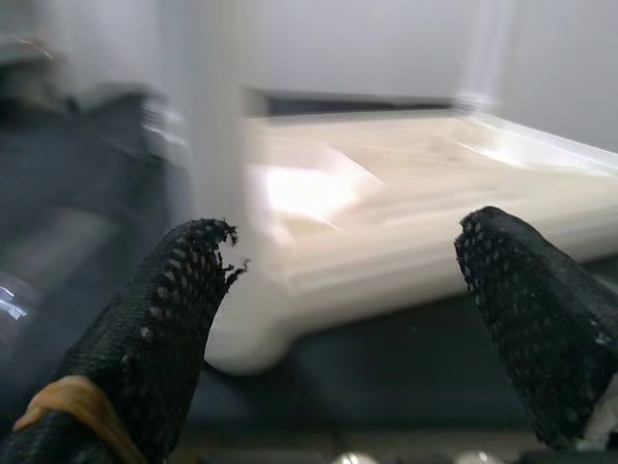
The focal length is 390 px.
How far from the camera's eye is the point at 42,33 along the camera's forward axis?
819 millimetres

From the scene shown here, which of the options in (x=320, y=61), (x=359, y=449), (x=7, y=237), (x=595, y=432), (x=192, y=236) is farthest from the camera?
(x=320, y=61)

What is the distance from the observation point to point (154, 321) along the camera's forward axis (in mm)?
63

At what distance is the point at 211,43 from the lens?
144 millimetres

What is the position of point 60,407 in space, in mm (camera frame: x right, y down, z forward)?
(-36, 26, 55)

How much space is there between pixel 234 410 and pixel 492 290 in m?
0.177

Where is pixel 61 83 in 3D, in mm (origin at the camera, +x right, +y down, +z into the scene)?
(-553, -315, 860)

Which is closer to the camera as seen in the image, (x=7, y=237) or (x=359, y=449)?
(x=359, y=449)

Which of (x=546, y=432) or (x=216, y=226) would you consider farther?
(x=216, y=226)

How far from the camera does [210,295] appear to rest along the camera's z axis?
0.278 feet

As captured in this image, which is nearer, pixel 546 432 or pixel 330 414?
pixel 546 432

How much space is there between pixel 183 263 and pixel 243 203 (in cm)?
10.2

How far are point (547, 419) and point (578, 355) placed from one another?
0.015 meters

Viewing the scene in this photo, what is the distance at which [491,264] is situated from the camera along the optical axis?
0.275 ft

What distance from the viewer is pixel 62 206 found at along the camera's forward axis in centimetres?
41.6

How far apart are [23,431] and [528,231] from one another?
94 mm

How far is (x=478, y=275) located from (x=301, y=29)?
0.846 metres

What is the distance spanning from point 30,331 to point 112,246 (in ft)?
0.358

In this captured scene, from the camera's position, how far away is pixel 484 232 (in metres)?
0.087

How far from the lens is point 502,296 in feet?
0.264

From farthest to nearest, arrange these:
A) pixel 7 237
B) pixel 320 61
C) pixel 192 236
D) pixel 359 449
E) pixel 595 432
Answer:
pixel 320 61 > pixel 7 237 > pixel 359 449 > pixel 192 236 > pixel 595 432

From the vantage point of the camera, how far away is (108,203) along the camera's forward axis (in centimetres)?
42.8

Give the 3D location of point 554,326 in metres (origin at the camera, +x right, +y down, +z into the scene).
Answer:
(0.041, 0.017, 0.066)
